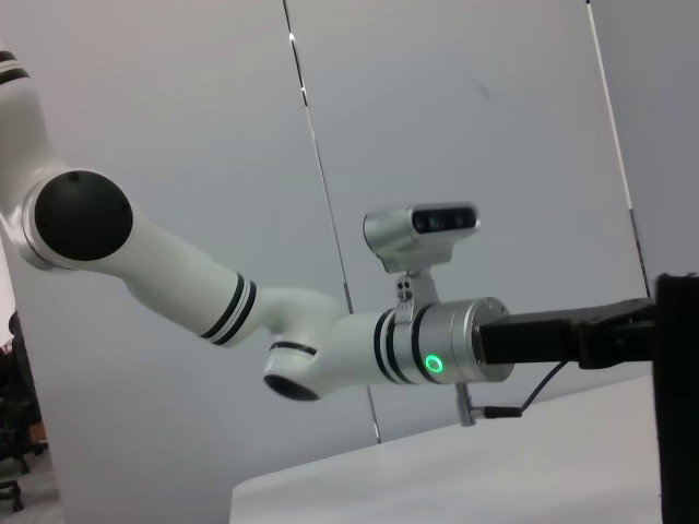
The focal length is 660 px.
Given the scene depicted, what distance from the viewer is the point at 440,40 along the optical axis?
879mm

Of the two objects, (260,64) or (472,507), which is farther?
(260,64)

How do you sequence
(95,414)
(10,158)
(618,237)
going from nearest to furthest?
1. (10,158)
2. (95,414)
3. (618,237)

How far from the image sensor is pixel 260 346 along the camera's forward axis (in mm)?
839

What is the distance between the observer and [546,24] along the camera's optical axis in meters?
0.899

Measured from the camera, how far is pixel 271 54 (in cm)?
84.9

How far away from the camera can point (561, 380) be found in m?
0.895

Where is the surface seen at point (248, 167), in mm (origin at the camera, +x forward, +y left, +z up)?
(843, 138, 123)

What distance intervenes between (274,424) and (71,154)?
41.7cm

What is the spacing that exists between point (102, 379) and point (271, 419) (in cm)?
21.2

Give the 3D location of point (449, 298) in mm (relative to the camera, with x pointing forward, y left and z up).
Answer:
(877, -123, -46)

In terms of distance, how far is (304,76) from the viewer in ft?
2.803

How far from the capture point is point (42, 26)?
812mm

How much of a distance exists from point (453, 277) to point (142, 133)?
0.437 m

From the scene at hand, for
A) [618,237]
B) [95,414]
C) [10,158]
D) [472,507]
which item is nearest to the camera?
[10,158]

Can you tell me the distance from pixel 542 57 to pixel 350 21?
0.864 feet

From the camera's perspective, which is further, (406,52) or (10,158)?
(406,52)

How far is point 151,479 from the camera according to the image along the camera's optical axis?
32.25 inches

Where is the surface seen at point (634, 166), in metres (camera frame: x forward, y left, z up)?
(0.883, -0.367, 0.129)

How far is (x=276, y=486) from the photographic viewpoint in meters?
0.761

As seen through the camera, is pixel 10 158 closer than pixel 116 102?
Yes

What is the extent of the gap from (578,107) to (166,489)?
73.0 cm

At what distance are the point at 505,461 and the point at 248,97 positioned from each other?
53.1 cm
